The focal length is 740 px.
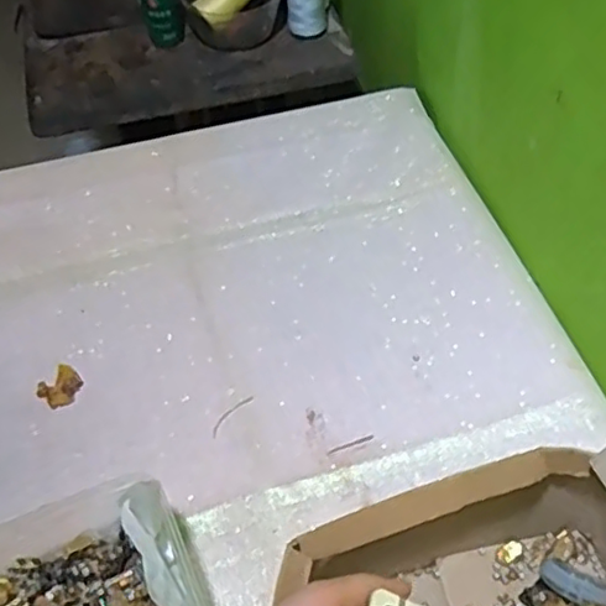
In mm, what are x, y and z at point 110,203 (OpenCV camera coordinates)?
(-188, -98, 735)

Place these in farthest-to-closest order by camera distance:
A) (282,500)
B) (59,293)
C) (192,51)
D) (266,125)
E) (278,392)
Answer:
1. (192,51)
2. (266,125)
3. (59,293)
4. (278,392)
5. (282,500)

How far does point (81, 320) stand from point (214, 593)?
0.272 meters

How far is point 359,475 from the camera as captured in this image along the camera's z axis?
1.765ft

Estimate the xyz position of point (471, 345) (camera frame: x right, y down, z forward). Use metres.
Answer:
(0.138, 0.035, 0.596)

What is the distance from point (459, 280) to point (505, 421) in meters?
0.141

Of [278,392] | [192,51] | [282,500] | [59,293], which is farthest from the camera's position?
[192,51]

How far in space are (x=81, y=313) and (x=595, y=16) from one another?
0.471 meters

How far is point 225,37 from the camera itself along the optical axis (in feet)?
2.865

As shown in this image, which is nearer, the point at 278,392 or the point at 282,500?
the point at 282,500

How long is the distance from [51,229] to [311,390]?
1.021 feet

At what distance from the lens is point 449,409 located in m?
0.566

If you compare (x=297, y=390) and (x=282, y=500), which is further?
(x=297, y=390)

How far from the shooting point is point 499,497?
0.425 m

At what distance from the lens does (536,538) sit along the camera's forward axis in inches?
19.20

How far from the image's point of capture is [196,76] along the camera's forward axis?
86.7 centimetres

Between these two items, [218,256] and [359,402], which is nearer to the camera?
[359,402]

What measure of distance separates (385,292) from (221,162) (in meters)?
0.232

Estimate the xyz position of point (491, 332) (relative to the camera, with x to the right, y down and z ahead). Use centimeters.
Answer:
(15.7, 2.4, 60.2)

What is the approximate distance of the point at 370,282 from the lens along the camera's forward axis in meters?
0.658

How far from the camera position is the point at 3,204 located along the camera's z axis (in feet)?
2.436

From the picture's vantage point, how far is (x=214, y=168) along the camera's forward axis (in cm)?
75.2

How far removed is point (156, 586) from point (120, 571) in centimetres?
7.0
